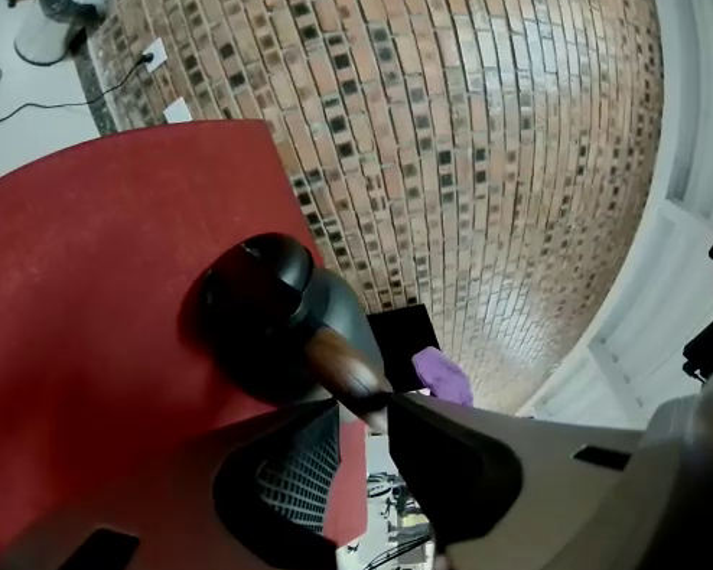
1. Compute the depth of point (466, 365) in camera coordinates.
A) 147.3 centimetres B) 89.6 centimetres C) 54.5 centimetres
A) 147.3 centimetres
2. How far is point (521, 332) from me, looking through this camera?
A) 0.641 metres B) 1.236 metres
B) 1.236 metres
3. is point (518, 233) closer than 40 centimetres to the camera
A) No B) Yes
A) No
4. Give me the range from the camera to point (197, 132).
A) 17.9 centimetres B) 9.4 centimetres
A) 17.9 centimetres
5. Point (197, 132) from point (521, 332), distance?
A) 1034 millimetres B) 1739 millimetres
B) 1739 millimetres
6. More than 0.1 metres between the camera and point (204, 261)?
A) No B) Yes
B) Yes
